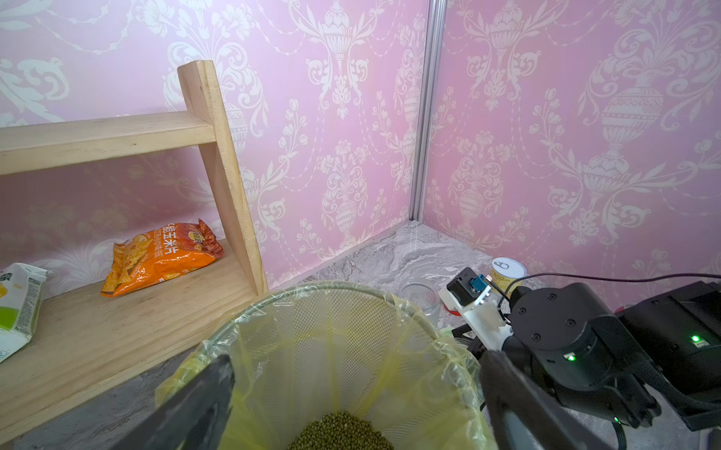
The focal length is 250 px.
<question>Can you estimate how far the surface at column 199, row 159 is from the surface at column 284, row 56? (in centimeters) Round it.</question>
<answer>I get 26 centimeters.</answer>
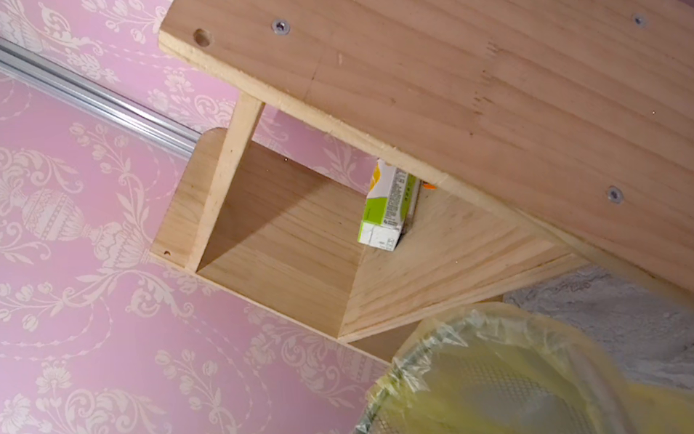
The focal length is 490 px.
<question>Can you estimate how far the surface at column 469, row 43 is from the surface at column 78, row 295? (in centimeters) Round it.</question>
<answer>I get 63 centimeters.</answer>
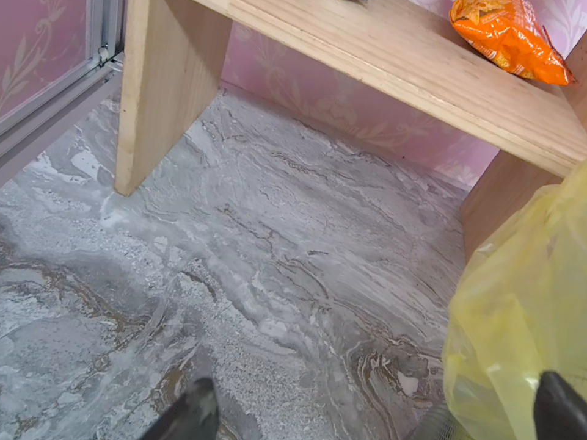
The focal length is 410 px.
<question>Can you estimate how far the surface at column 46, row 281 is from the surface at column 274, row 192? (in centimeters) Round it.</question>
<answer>I get 21 centimeters.</answer>
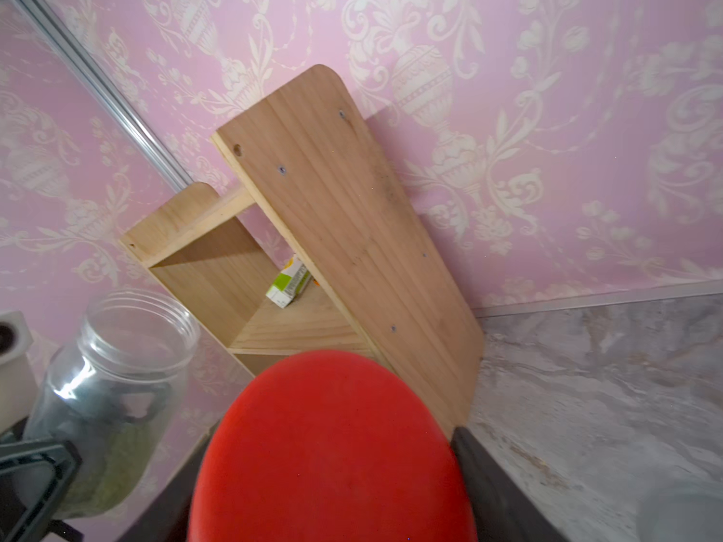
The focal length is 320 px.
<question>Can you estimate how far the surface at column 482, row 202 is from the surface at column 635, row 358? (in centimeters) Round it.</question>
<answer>I get 27 centimeters.</answer>
